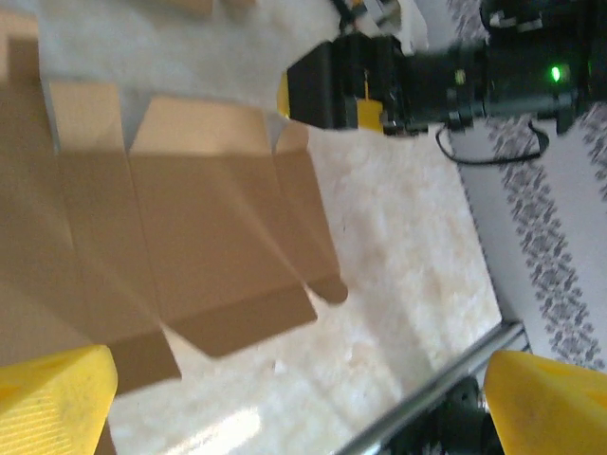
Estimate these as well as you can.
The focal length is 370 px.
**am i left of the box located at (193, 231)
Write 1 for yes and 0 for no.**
0

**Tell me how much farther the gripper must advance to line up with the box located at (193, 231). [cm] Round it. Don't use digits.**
Twenty-two centimetres

